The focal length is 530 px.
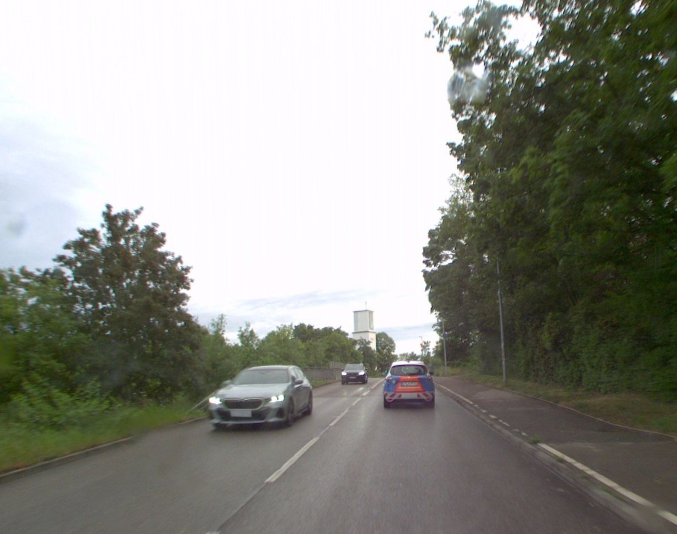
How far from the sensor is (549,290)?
20.8 m

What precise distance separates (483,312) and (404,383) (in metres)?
13.6

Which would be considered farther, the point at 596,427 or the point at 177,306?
the point at 177,306

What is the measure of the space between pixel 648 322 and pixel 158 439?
12585 mm

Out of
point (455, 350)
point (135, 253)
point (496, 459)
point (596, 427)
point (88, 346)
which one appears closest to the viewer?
point (496, 459)

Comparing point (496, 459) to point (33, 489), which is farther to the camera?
point (496, 459)

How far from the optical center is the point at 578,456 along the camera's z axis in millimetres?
7035

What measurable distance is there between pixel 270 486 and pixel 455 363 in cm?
5700

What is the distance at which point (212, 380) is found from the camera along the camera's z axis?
72.1ft

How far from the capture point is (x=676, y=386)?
1130 cm

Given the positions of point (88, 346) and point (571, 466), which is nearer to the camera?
point (571, 466)

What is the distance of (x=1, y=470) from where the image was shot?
7653mm

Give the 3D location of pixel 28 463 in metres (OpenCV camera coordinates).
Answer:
(-4.72, 3.01, 8.33)

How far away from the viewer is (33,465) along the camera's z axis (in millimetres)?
8181

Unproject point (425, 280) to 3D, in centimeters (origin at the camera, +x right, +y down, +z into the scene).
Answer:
(685, 111, 4101)

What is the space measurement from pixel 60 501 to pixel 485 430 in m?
7.97

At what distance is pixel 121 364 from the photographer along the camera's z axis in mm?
15844

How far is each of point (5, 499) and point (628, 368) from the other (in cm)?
1411

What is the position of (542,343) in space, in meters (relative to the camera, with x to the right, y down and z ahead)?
(8.73, 3.19, 21.71)

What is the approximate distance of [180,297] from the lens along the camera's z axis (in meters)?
16.9

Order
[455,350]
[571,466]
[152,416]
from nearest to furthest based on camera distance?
[571,466], [152,416], [455,350]

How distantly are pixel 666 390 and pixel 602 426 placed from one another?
112 inches

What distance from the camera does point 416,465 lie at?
7268 mm
